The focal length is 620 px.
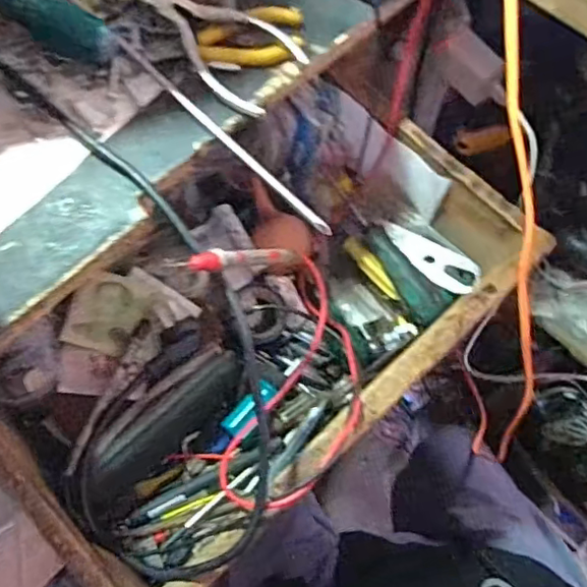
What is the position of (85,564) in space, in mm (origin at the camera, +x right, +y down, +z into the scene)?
(-133, 173, 376)

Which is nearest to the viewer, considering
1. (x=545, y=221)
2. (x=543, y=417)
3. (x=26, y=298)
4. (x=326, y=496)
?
(x=26, y=298)

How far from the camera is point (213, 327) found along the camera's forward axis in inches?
20.26

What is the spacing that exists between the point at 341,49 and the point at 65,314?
27.5cm

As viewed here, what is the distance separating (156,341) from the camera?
1.547 feet

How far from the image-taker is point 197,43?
400 millimetres

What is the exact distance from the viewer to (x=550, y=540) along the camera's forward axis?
0.650 metres

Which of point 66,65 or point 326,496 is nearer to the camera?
point 66,65

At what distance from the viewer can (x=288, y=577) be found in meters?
0.603

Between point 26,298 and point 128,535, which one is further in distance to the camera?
point 128,535

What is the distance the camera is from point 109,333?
46.7 cm

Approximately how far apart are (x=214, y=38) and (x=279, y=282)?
20.5 cm

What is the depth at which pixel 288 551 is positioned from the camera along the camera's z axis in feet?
2.011

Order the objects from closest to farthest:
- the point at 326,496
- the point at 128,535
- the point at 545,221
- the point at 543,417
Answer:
the point at 128,535, the point at 545,221, the point at 543,417, the point at 326,496

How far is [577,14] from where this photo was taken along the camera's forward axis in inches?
17.71

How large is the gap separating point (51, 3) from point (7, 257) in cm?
16.7

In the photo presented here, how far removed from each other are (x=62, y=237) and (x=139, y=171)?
61 millimetres

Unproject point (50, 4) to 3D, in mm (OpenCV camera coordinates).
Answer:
(-154, -181, 395)

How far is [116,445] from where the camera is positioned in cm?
43.6

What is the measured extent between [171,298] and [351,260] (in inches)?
6.44

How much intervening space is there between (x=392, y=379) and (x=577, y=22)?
0.898ft

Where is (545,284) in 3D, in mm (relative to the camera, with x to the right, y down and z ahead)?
(296, -9, 760)

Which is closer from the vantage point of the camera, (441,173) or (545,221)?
(441,173)
